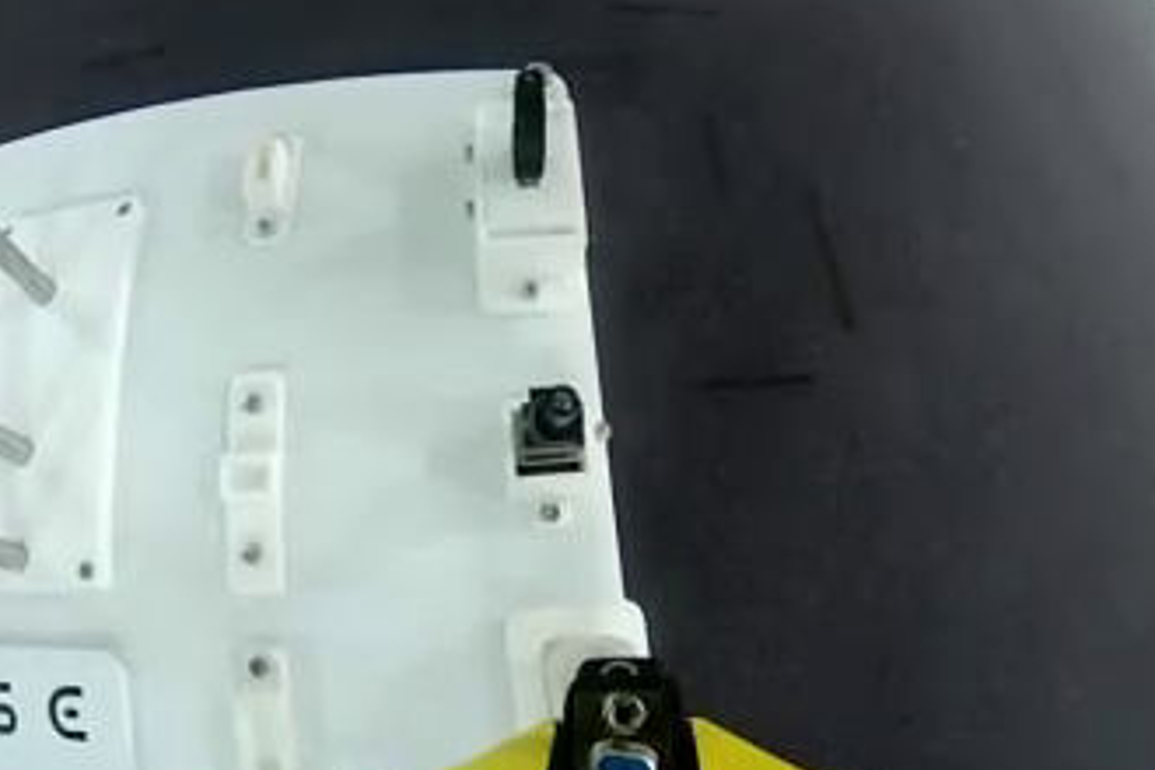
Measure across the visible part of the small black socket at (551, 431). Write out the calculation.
Actual span ~ 2.1 cm
Endpoints: (551, 386), (551, 474)
Span in the image = 474 - 386 = 88 px
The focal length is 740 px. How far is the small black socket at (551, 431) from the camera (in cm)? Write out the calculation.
Distance = focal length * actual span / span in the image = 740 * 2.1 / 88 = 17.7 cm
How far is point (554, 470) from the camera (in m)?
0.175
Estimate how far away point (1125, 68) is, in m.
0.328
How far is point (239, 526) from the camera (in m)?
0.168
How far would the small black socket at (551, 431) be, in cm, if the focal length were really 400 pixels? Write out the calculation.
Distance = focal length * actual span / span in the image = 400 * 2.1 / 88 = 9.5 cm
